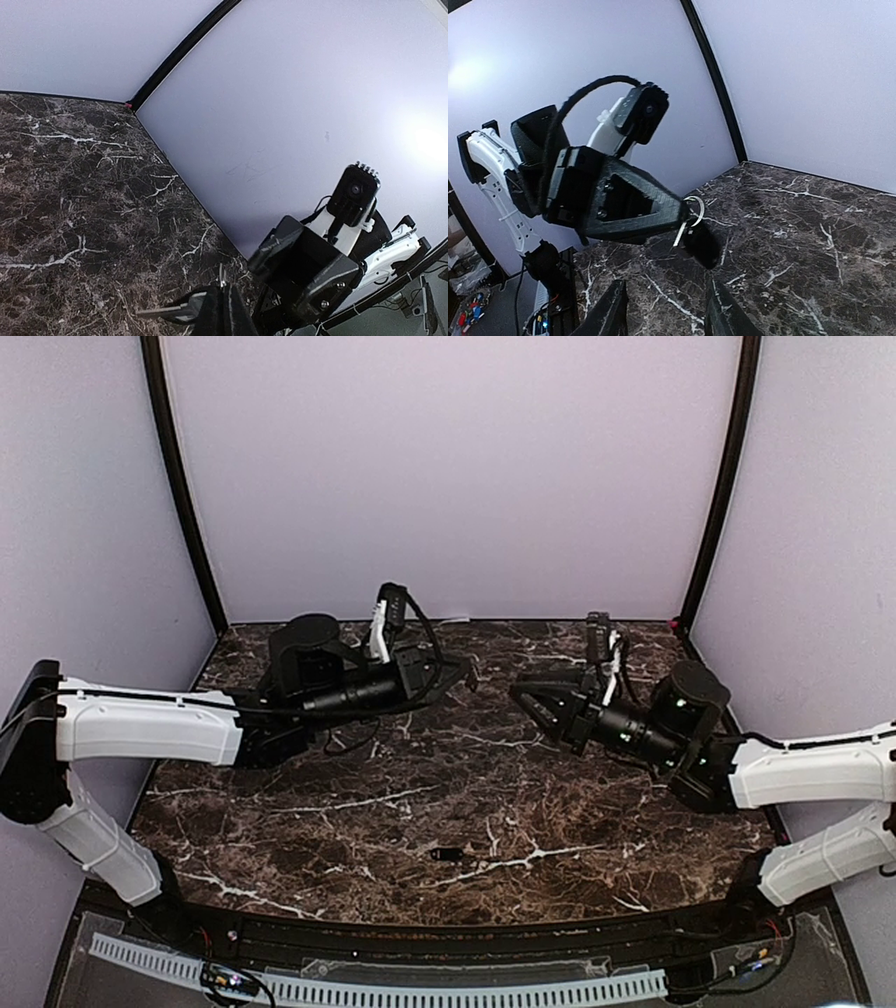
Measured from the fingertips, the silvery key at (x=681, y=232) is five centimetres away.
